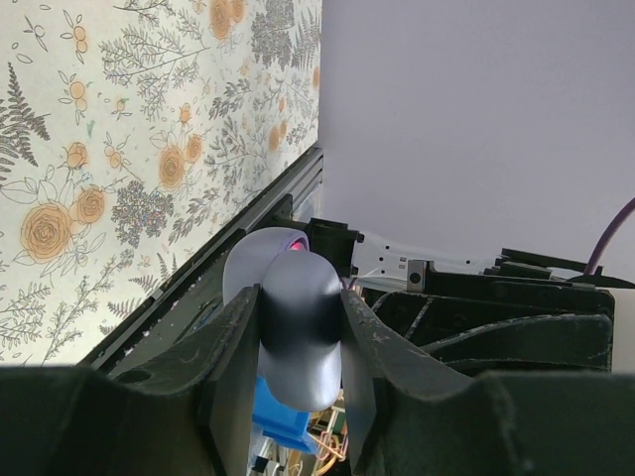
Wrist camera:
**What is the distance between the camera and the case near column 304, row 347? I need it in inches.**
5.3 inches

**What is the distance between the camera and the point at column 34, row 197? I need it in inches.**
10.5 inches

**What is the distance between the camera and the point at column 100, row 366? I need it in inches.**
13.9 inches

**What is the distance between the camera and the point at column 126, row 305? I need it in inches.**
14.7 inches

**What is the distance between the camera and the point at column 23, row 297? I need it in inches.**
10.7 inches

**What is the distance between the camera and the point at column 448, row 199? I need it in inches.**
34.9 inches

